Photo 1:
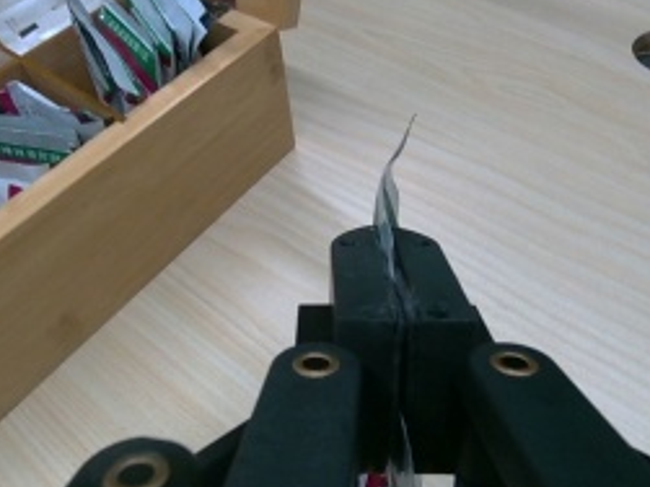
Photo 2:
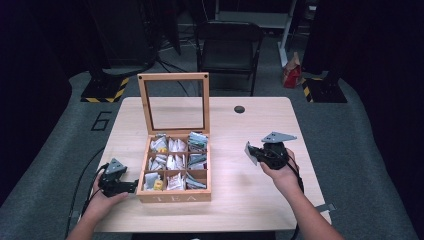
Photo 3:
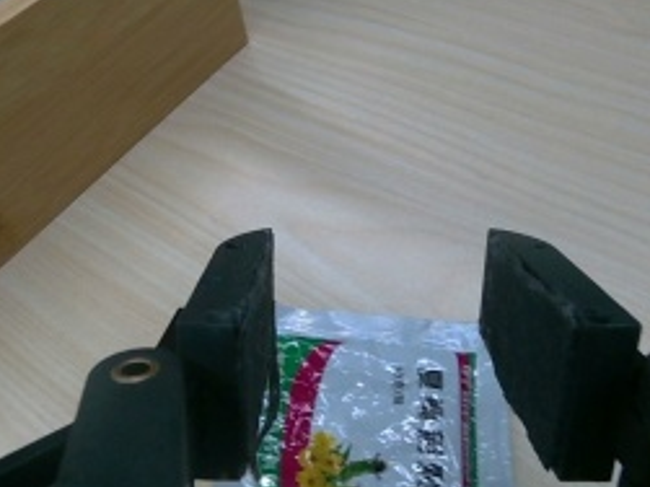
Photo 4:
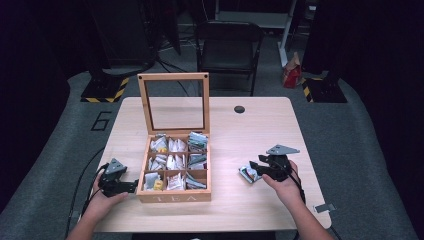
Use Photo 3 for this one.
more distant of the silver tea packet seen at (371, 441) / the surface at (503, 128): surface at (503, 128)
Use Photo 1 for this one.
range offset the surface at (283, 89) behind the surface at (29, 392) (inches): 1.6
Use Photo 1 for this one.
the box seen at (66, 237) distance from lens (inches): 8.2
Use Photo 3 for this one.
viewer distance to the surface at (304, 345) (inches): 7.2
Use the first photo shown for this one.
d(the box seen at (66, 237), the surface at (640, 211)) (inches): 10.1
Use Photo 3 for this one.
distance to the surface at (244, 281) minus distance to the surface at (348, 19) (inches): -7.9
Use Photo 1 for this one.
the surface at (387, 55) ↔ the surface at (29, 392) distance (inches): 10.5
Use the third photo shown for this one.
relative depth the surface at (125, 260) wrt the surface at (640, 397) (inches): 5.6
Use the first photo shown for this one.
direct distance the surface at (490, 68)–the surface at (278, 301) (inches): 7.8
